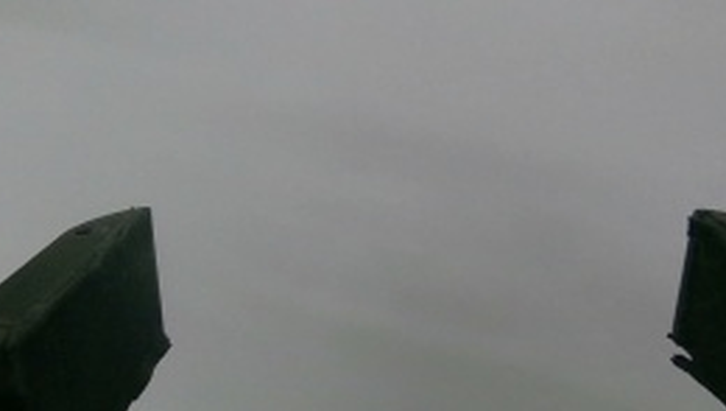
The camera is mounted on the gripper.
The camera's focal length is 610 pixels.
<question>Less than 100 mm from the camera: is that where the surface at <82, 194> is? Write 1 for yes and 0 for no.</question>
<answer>0</answer>
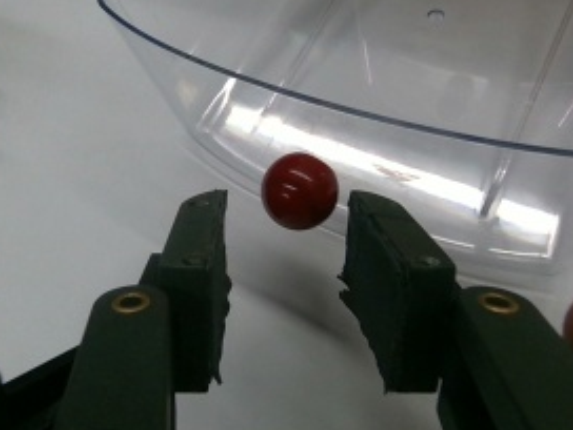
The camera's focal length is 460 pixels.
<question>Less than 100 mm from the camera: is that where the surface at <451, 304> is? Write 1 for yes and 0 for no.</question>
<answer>1</answer>
